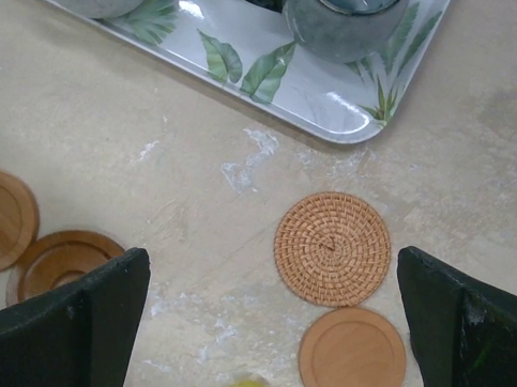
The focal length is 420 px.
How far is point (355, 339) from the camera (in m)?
0.355
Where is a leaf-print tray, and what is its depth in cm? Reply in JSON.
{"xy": [233, 44], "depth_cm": 36.6}
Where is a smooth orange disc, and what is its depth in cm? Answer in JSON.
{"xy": [352, 358], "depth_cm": 35.4}
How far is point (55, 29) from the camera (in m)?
0.370
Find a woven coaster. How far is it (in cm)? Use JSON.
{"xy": [331, 246], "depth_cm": 35.9}
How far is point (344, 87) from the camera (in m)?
0.367
